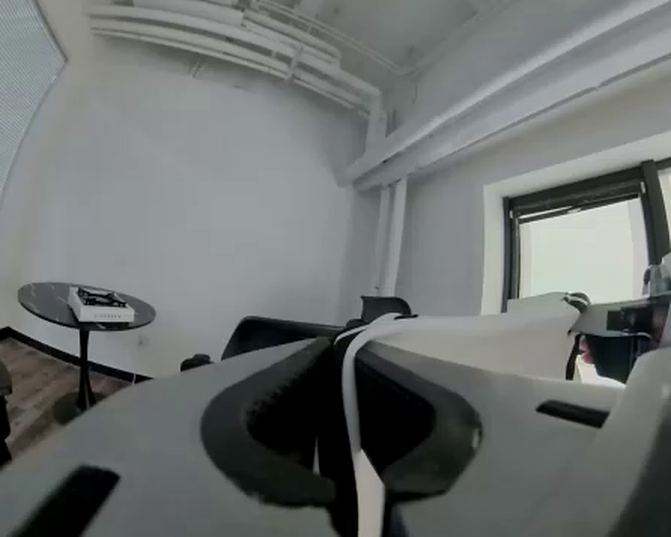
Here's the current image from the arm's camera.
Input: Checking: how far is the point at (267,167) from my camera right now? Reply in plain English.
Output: The point at (267,167) lies at roughly 6.0 ft from the camera.
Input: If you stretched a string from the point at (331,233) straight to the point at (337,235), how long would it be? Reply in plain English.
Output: The distance of the point at (331,233) from the point at (337,235) is about 0.2 ft.
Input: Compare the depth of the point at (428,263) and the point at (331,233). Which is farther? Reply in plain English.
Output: From the camera's viewpoint, the farther of the point at (428,263) and the point at (331,233) is the point at (331,233).
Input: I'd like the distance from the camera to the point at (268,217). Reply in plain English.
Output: Along the camera's viewing axis, the point at (268,217) is 6.1 ft out.
